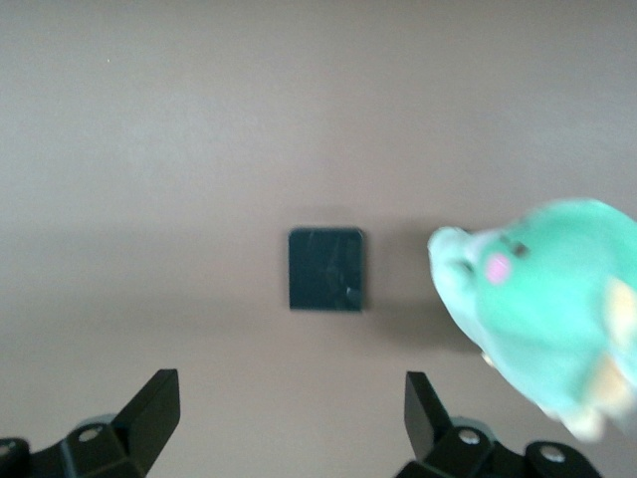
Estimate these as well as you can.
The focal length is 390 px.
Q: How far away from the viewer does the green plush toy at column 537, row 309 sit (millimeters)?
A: approx. 205 millimeters
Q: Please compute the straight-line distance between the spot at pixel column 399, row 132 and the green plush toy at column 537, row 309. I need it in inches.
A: approx. 8.2 inches
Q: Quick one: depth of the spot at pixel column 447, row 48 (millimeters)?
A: approx. 340 millimeters
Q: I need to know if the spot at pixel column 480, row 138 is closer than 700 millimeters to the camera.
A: yes
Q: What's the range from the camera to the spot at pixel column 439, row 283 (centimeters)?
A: approx. 32.4 centimeters
